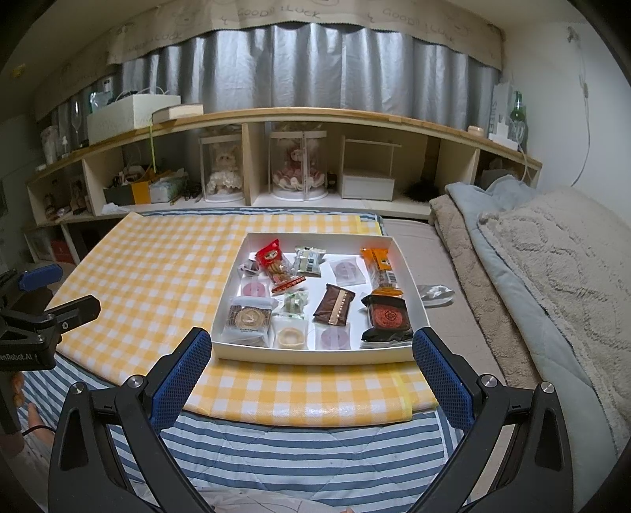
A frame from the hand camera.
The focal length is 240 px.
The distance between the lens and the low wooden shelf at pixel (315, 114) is 509mm.
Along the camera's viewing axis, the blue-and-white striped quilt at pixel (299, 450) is 200mm out.
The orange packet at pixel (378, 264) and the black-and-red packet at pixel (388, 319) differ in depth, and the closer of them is the black-and-red packet.
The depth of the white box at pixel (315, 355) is 278mm.
